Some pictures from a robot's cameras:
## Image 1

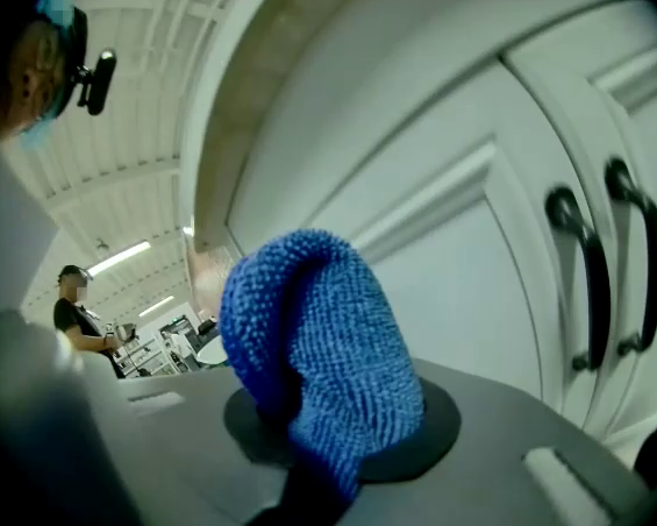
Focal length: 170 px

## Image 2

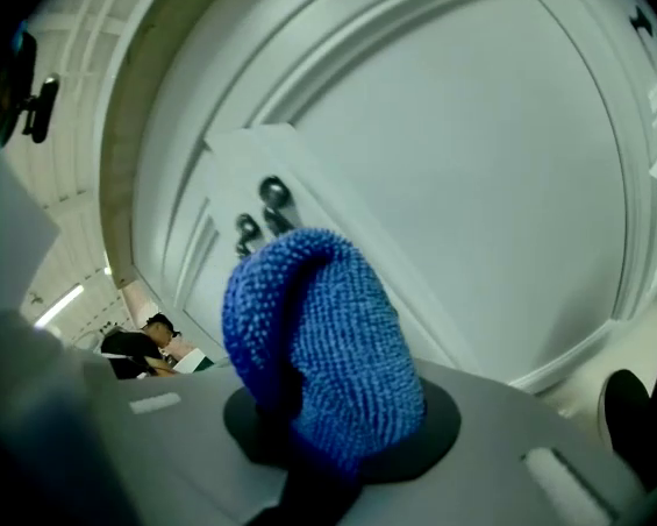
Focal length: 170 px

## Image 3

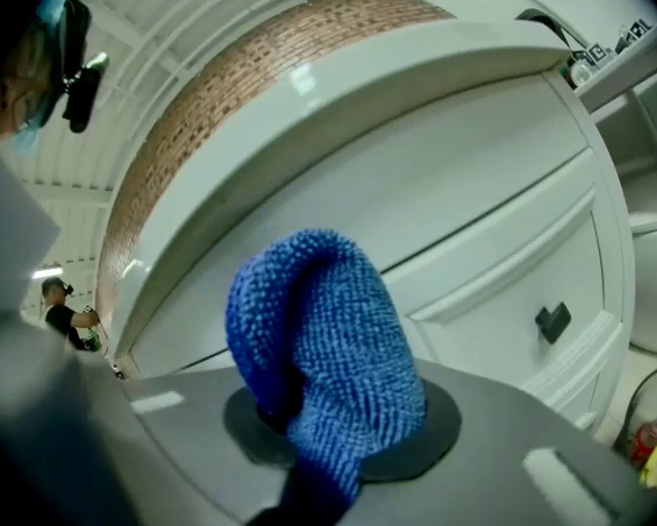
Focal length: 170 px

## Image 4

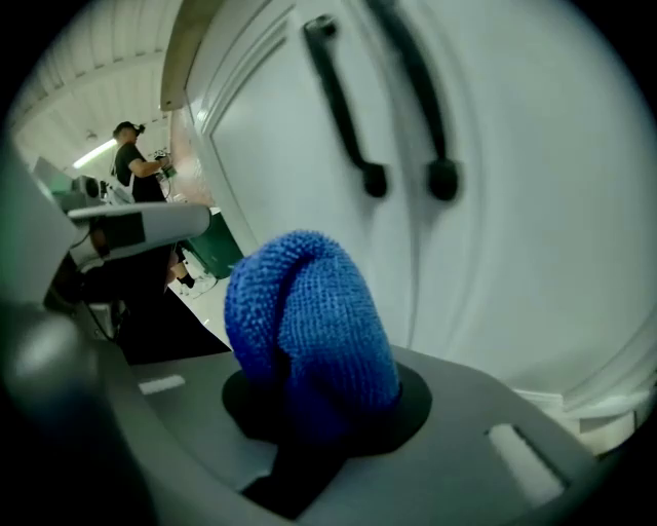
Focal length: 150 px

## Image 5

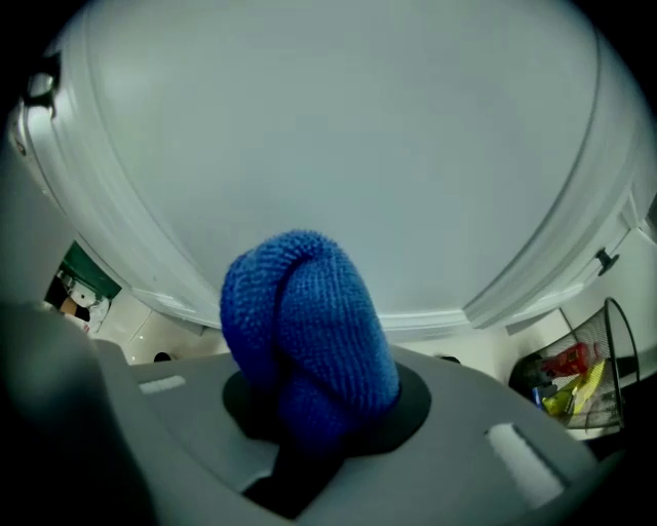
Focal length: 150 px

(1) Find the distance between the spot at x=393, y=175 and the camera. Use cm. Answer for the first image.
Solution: 8.7 centimetres from the camera.
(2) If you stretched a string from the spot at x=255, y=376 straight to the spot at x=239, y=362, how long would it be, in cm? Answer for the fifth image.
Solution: About 0.9 centimetres, straight-line.
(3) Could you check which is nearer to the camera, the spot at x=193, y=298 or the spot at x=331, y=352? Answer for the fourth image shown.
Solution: Closer: the spot at x=331, y=352
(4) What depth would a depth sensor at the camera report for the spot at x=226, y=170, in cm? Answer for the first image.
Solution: About 14.6 centimetres from the camera.
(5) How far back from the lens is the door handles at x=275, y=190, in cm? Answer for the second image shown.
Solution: Around 9.3 centimetres.
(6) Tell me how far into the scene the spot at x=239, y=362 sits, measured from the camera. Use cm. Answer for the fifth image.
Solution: It's roughly 4.7 centimetres from the lens.
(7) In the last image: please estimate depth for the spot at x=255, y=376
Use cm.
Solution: 4.8 centimetres or so.
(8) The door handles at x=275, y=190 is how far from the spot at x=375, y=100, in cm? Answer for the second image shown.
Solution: About 7.0 centimetres, straight-line.
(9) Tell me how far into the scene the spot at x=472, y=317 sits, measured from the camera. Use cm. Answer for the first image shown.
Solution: I'd estimate 9.0 centimetres.
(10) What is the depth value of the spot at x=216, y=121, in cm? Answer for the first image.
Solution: I'd say 9.6 centimetres.
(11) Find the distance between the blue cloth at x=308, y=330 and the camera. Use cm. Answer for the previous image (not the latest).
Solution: The blue cloth at x=308, y=330 sits about 4.8 centimetres away.
